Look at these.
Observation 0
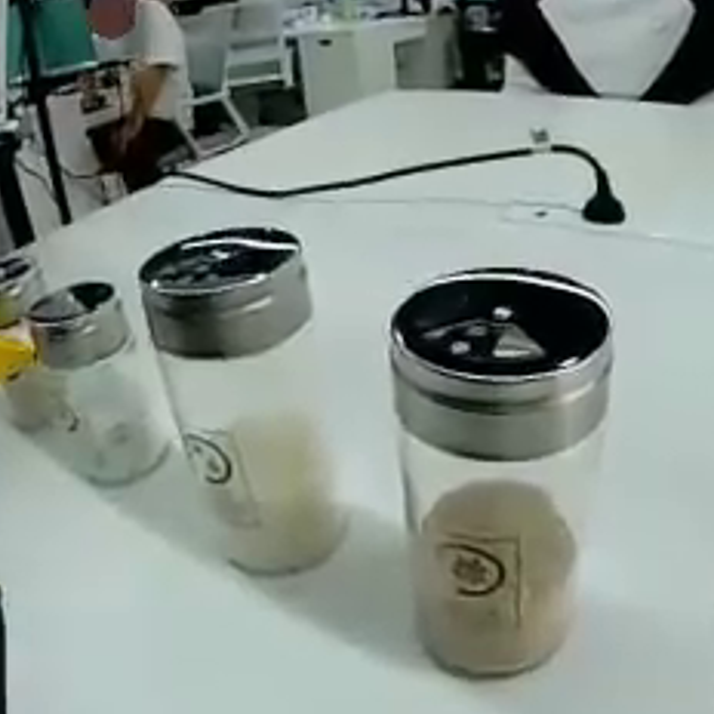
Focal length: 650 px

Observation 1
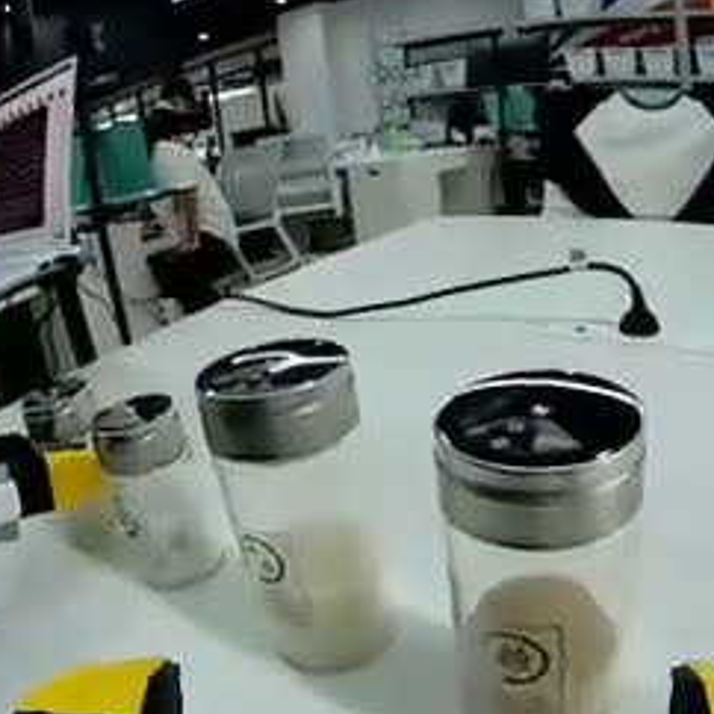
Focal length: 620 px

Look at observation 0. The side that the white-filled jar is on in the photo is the left.
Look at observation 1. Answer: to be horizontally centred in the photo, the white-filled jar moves left.
